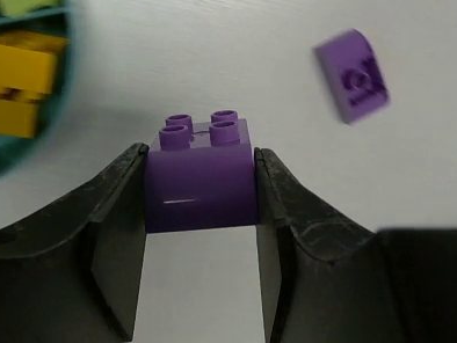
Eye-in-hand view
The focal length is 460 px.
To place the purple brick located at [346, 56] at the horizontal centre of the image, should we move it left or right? Left.
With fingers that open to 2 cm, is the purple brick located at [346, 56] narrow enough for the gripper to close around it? No.
